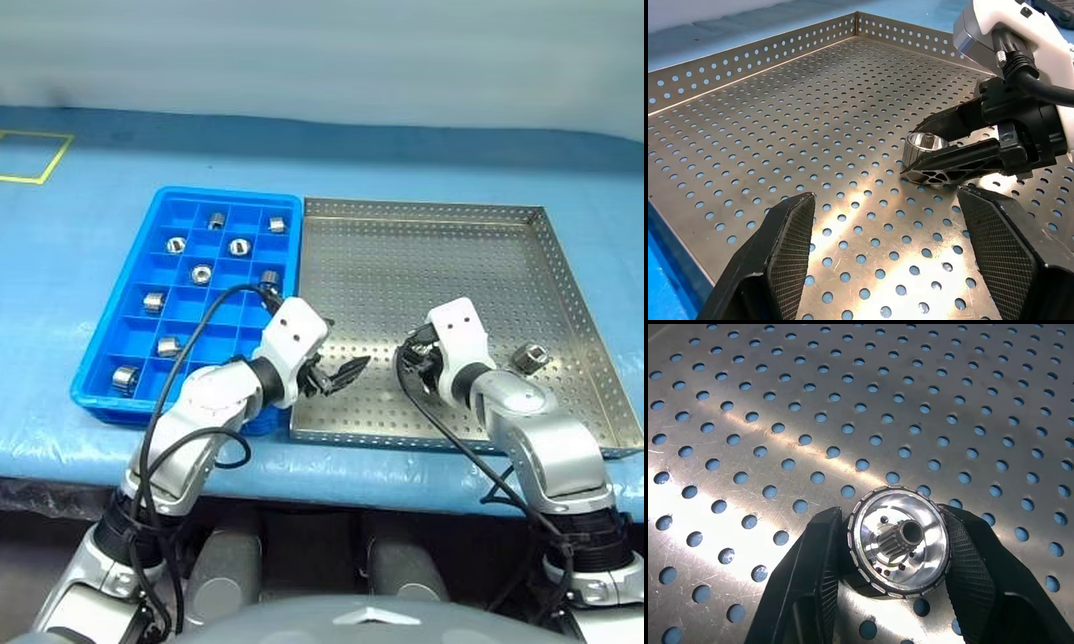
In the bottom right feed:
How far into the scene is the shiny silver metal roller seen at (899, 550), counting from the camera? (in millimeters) 86
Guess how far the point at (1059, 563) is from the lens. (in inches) 4.6
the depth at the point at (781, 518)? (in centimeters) 11.4
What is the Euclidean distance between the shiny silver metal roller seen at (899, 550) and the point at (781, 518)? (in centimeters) 5.5
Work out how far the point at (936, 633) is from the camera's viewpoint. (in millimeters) 98
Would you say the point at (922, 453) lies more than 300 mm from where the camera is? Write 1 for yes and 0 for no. 0
